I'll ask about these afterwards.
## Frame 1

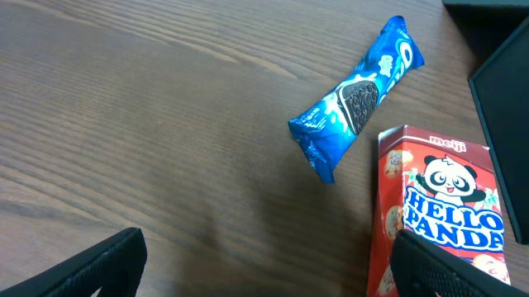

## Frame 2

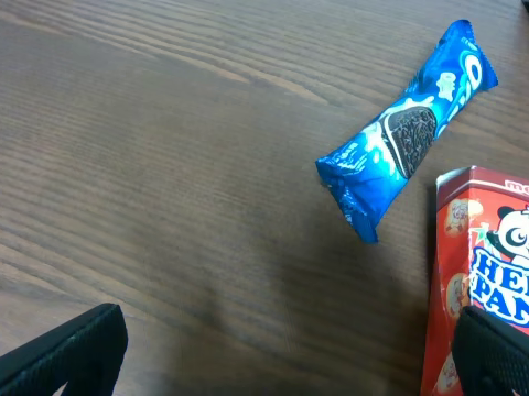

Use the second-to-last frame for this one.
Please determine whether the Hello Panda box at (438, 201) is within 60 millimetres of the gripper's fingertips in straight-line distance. Nope.
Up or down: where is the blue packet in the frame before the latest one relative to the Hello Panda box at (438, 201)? Up.
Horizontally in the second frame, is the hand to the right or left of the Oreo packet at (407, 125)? Left.
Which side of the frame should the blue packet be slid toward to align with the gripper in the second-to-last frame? Left.
